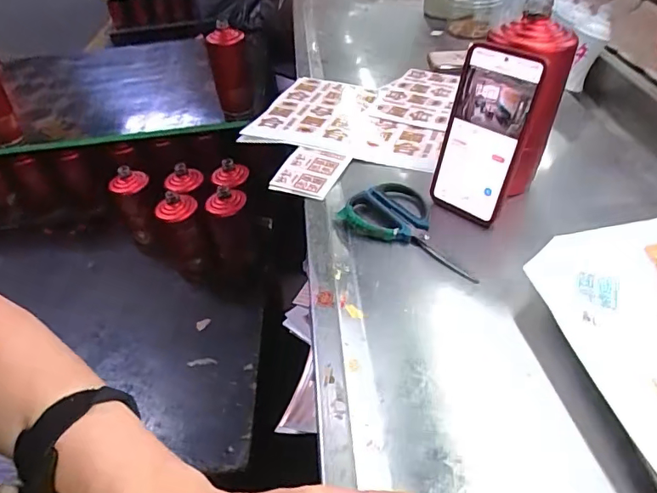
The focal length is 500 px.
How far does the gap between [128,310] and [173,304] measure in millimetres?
100

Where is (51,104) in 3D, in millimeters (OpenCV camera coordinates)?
(-718, -369, 1282)

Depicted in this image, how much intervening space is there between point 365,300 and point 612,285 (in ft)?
0.691

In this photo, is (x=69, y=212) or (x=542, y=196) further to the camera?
(x=69, y=212)

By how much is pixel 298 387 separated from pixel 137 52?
4.046 feet

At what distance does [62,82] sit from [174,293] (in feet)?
2.381

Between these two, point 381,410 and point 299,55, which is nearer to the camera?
point 381,410

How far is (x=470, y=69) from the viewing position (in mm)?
495

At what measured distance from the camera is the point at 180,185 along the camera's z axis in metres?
0.999

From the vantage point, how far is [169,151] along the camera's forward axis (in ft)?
3.718

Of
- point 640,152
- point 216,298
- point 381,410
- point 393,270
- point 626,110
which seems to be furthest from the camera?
point 216,298

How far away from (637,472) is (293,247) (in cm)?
91.6

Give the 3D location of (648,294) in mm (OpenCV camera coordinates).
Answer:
(268, 40, 415)

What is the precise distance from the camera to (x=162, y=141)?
44.60 inches

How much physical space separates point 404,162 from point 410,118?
0.120 m

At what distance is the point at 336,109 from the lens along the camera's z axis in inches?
29.01

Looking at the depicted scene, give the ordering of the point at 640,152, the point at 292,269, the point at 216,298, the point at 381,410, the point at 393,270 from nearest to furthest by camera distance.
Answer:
the point at 381,410
the point at 393,270
the point at 640,152
the point at 216,298
the point at 292,269

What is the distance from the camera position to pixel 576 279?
1.390 feet

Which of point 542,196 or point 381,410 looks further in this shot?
point 542,196

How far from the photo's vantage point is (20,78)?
133.9 cm

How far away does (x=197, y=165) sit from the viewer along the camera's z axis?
1.106m

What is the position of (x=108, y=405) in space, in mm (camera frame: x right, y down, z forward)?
(-129, 93, 289)

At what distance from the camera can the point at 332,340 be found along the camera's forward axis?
0.413 meters
